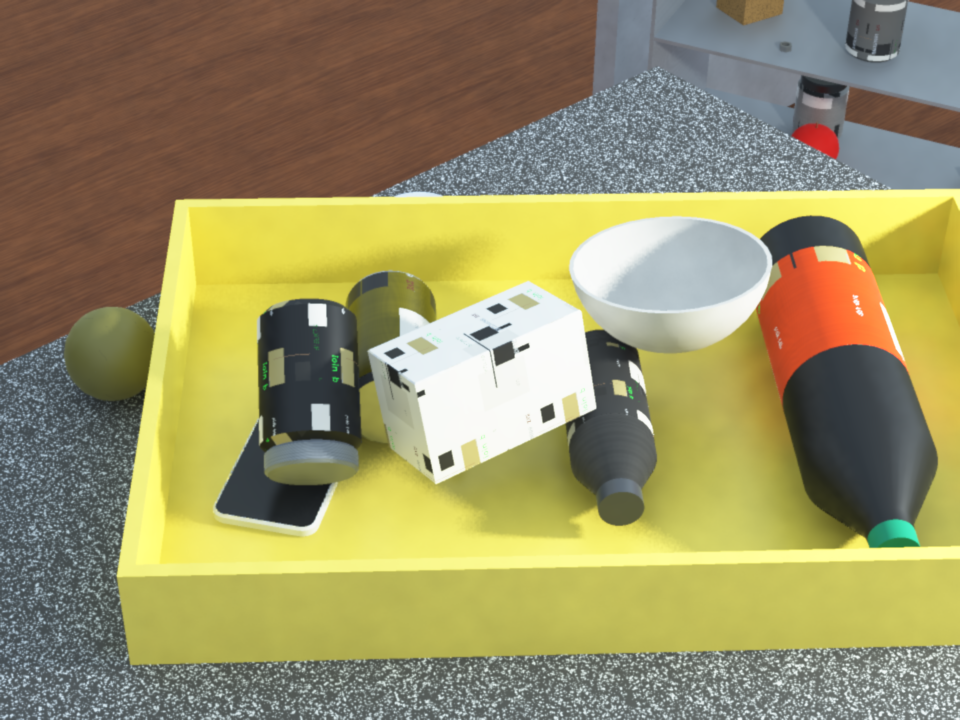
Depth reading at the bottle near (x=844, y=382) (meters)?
I'd estimate 1.20 metres.
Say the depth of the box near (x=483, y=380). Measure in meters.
Close to 1.17 metres.
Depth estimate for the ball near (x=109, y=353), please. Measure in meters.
It's 1.27 metres away.
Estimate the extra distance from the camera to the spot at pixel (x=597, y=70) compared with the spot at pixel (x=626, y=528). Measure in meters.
1.79 metres.
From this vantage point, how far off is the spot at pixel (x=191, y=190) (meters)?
The spot at pixel (x=191, y=190) sits about 3.14 metres away.
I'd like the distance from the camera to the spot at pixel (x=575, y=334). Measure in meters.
Looks like 1.20 metres.
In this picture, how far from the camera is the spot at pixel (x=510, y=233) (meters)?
The depth is 1.41 metres.
